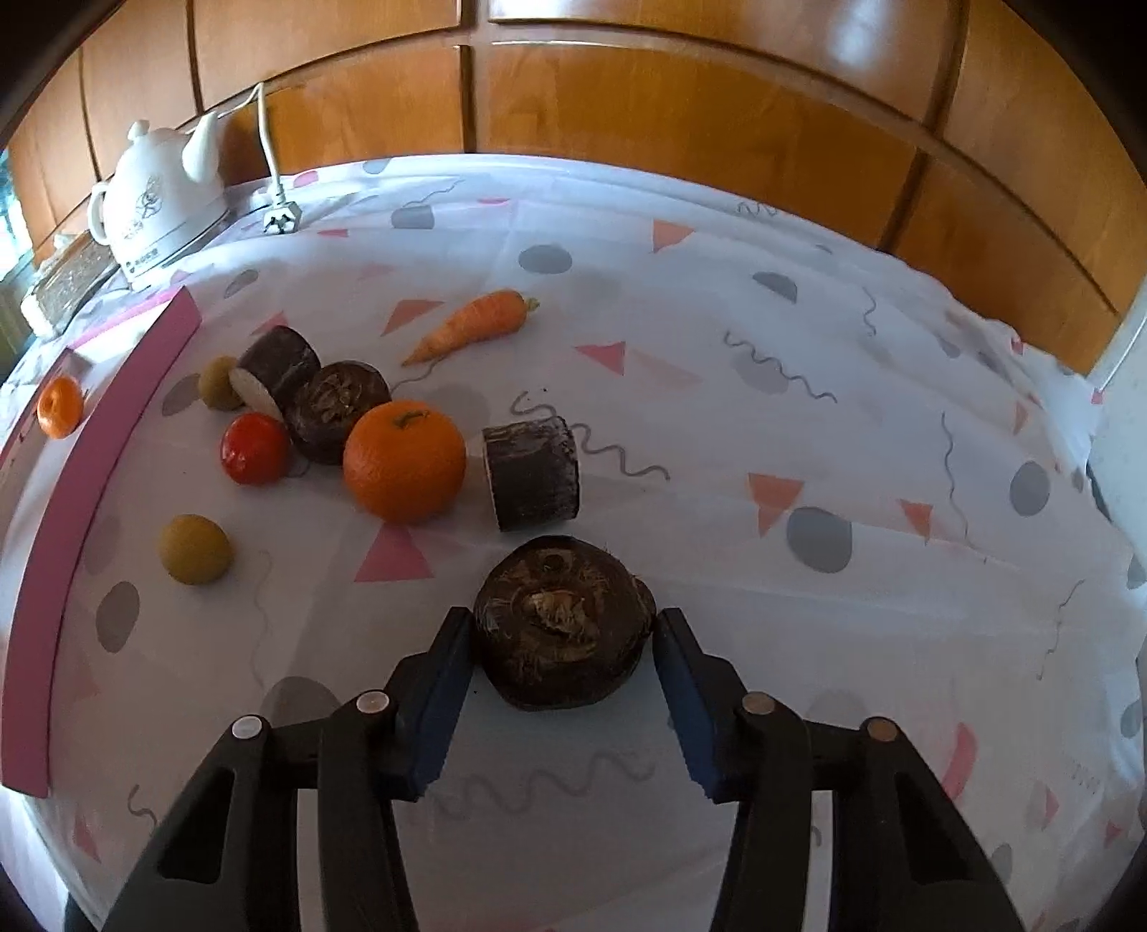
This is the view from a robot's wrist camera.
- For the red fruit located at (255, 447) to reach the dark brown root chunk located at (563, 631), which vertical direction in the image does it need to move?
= down
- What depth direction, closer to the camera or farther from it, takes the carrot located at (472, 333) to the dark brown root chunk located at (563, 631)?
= closer
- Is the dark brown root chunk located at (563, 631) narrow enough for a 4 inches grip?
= Yep.
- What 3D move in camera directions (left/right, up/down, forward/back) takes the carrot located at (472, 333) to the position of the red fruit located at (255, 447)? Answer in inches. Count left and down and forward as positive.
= [2.7, 2.2, -2.3]
